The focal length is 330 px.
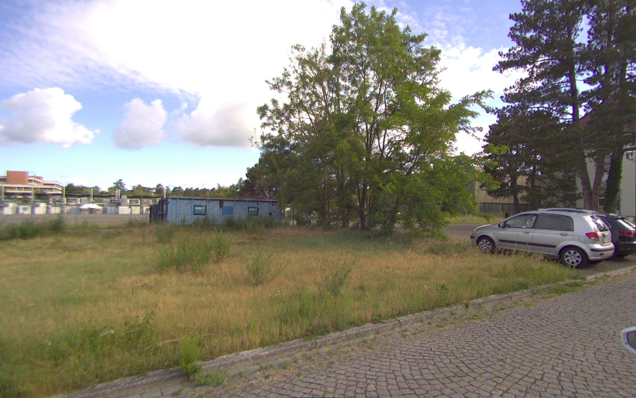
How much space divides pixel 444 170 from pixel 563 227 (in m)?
4.19

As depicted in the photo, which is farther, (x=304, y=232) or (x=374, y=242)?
(x=304, y=232)

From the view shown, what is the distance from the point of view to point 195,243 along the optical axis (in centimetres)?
792

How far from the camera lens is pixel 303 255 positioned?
9250 millimetres

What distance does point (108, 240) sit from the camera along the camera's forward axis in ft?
40.3

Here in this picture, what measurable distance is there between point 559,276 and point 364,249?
4983mm

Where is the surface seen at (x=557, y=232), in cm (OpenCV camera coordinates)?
(675, 86, 927)

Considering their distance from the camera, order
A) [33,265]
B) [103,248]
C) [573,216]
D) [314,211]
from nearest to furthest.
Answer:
[33,265]
[573,216]
[103,248]
[314,211]

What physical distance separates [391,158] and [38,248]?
1216 cm

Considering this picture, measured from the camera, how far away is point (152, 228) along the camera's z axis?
11.8 metres

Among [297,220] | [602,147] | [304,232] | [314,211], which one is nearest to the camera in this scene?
[304,232]

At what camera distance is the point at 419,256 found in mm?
9557

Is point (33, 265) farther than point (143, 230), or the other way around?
point (143, 230)

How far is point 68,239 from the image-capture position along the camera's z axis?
1215 cm

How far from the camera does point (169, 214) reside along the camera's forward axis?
54.1ft

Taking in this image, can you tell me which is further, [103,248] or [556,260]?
[103,248]

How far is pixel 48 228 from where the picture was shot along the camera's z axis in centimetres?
1305

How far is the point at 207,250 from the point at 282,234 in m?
6.82

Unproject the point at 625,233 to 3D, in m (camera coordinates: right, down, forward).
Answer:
(9.46, 0.97, 10.10)

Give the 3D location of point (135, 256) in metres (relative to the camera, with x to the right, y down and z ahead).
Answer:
(-5.32, 1.51, 9.38)

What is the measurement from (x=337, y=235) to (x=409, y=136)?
473 centimetres

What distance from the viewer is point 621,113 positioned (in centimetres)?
2265

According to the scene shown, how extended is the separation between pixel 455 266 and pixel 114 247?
1061 cm
